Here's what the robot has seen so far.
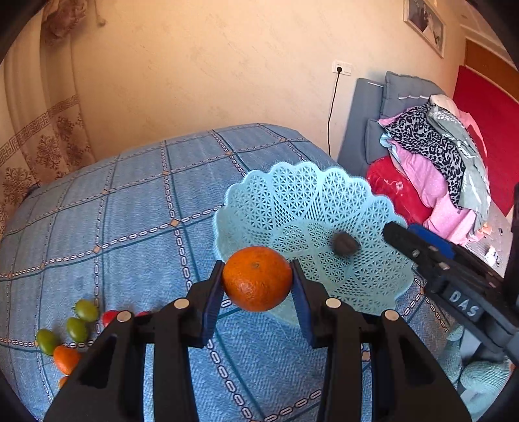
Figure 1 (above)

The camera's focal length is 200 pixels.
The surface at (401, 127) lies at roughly 101.2 cm from the camera.
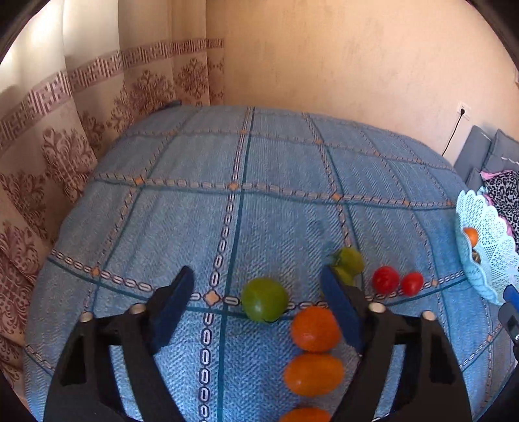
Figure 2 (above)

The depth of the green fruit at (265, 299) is 12.8 cm.
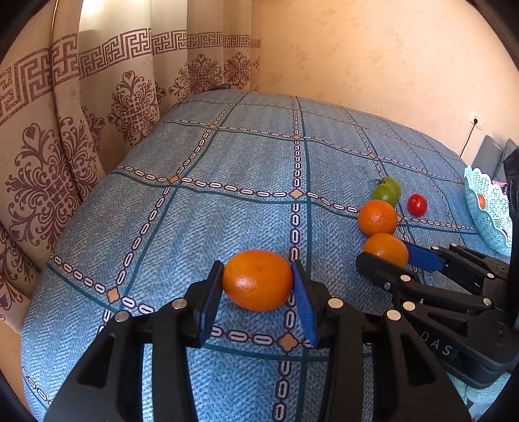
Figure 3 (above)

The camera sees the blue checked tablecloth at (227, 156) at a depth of 23.1 cm.
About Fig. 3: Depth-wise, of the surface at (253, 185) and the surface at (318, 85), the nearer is the surface at (253, 185).
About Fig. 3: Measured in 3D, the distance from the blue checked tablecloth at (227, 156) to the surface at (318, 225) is 13.5 cm.
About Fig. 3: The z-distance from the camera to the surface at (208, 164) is 21.9 cm.
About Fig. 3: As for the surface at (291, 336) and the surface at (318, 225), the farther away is the surface at (318, 225).
